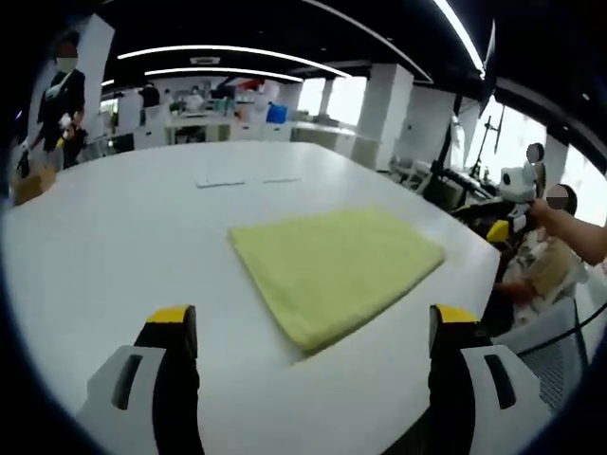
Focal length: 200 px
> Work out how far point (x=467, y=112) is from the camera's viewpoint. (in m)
2.834 m
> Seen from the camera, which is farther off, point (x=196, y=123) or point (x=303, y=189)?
point (x=196, y=123)
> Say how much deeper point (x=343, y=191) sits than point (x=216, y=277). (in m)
0.341 m
